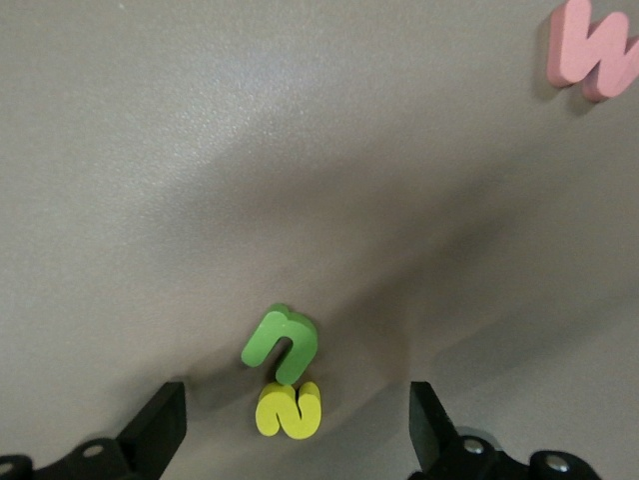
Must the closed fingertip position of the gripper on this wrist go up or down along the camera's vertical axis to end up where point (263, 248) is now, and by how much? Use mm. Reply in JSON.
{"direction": "up", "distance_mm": 61}

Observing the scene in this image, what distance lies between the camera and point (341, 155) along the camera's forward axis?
0.434ft

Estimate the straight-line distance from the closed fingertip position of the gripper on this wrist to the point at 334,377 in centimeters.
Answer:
2.4

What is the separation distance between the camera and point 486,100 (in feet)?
0.430

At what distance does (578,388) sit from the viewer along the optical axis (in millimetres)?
156

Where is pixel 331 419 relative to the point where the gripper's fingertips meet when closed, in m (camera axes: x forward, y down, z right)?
(-0.011, 0.007, 0.014)

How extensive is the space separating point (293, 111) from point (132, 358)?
107 mm

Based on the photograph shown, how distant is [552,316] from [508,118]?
0.077 meters

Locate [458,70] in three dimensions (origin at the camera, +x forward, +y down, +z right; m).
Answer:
(0.129, -0.058, 0.046)

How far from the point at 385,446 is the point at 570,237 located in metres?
0.109

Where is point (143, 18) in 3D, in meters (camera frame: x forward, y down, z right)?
(0.120, -0.071, -0.056)

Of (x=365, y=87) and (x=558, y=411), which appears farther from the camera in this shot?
(x=558, y=411)

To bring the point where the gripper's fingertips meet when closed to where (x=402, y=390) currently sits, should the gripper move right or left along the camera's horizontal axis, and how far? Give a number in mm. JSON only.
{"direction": "right", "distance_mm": 42}

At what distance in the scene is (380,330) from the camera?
0.146 meters

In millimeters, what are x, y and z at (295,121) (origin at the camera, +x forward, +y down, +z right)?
(129, -41, -9)

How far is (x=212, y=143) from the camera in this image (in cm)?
12.9

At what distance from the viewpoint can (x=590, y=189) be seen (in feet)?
0.457

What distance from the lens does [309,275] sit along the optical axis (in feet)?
0.460

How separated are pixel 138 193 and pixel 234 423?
94 mm

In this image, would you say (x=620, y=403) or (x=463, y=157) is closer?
(x=463, y=157)

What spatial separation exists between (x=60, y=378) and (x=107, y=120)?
0.317ft

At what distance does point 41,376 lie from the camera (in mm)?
143

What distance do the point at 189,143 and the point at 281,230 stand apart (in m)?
0.042

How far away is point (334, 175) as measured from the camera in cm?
13.3

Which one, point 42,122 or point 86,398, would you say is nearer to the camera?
point 42,122
